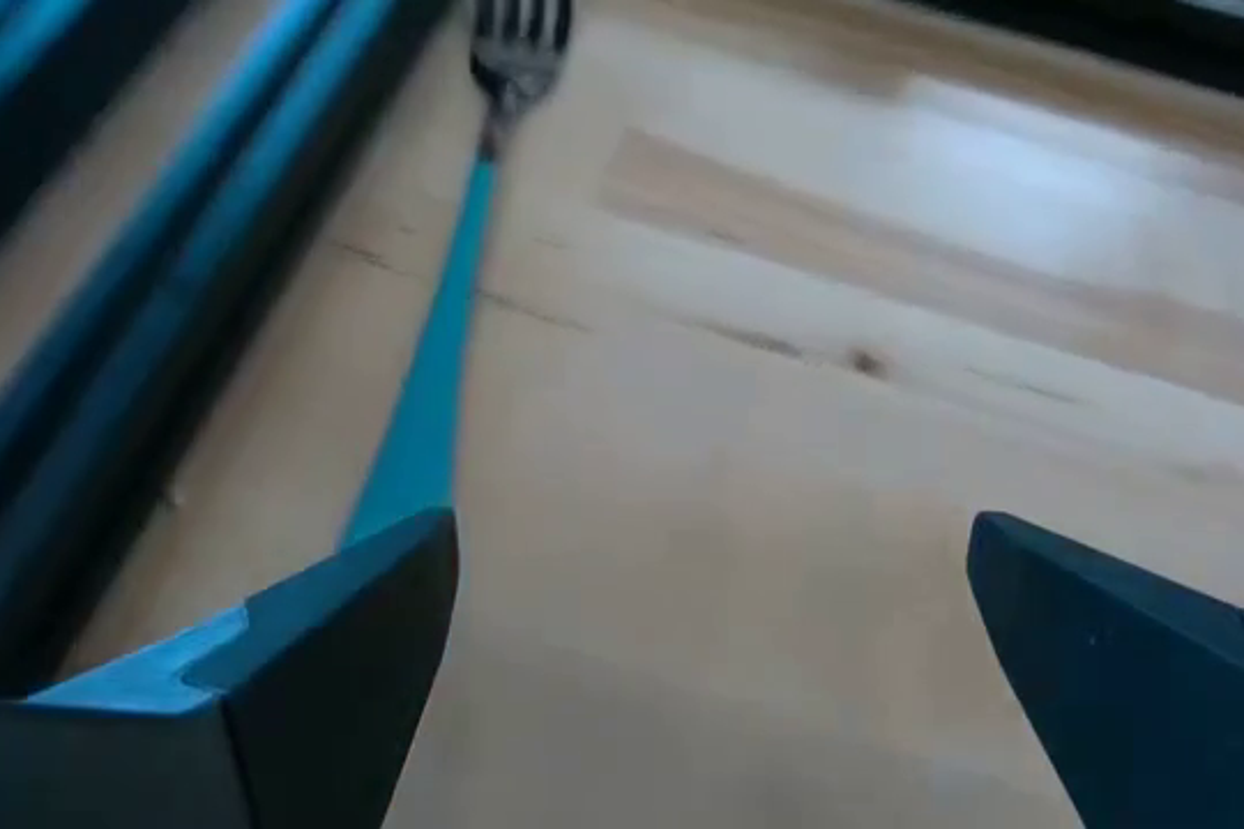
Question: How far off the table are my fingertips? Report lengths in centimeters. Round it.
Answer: Approximately 3cm.

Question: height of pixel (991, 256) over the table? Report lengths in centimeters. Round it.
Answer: Approximately 0cm.

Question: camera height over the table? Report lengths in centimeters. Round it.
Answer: Approximately 14cm.

